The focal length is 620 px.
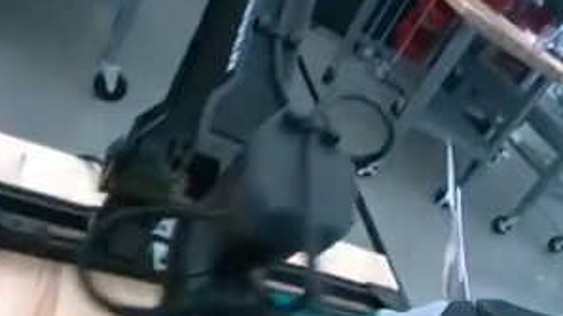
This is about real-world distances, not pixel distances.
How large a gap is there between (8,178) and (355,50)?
388.2 centimetres

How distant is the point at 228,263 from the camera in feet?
1.089

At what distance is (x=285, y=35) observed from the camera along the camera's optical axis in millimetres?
429

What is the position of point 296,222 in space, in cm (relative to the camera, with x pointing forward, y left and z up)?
(30.0, -0.8, -3.1)

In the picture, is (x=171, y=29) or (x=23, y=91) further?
(x=171, y=29)

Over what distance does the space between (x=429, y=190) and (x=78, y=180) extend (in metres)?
3.031

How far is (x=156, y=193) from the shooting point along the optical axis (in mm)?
580

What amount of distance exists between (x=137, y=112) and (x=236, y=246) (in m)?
2.345

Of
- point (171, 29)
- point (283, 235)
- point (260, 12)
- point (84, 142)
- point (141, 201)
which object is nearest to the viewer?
point (283, 235)

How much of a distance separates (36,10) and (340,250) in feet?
7.914

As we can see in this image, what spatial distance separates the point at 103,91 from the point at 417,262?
148.4cm

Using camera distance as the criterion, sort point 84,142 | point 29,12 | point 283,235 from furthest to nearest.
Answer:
point 29,12 → point 84,142 → point 283,235

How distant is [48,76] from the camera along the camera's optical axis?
2.524 m

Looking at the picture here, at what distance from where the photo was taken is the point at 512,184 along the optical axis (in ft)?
13.781

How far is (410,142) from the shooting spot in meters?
4.027

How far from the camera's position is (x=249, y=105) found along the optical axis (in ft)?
1.357

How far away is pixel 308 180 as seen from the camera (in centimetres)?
31.3

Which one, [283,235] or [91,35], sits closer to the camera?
[283,235]

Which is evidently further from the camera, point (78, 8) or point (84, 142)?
point (78, 8)

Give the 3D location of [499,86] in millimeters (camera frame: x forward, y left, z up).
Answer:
(3763, -1379, 465)

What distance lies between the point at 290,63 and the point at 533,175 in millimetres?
4218

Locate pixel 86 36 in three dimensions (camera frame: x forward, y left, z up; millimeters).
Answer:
(2947, 812, 513)

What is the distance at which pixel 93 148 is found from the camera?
2.278 metres
